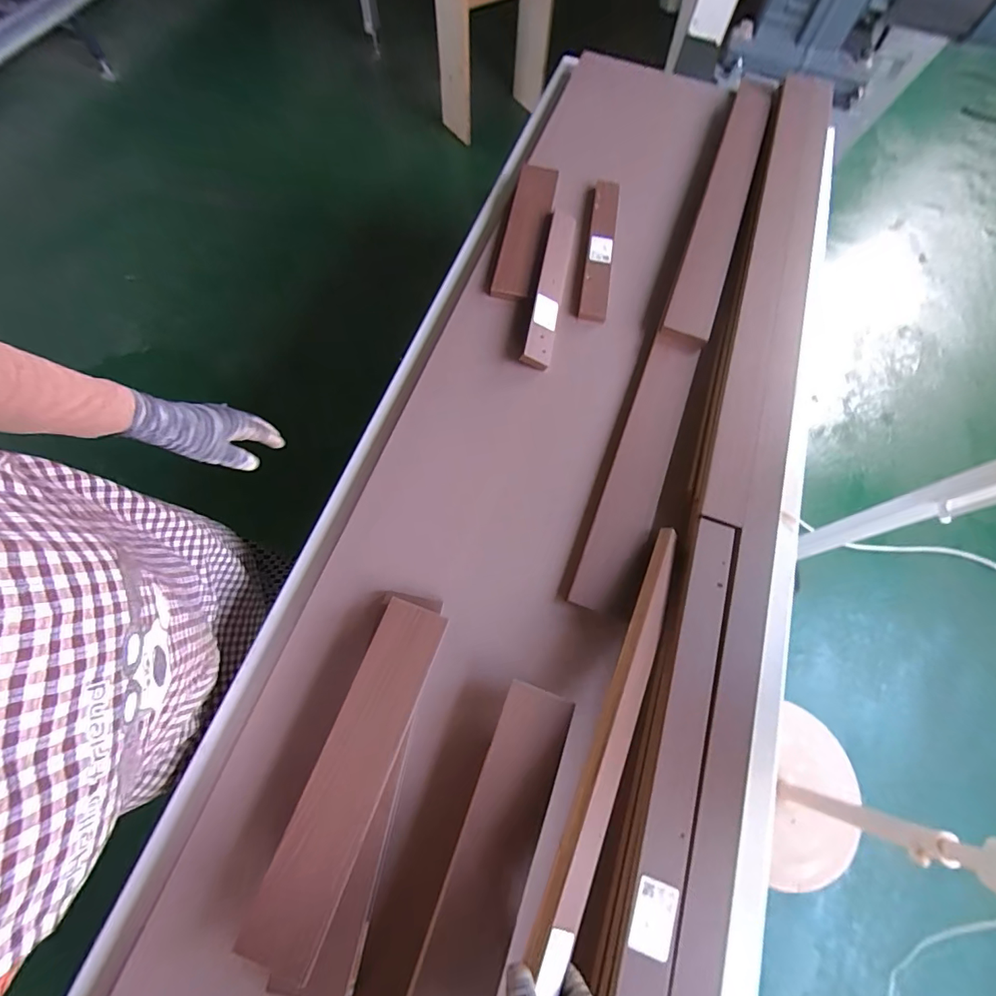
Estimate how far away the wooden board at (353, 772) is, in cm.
49.0
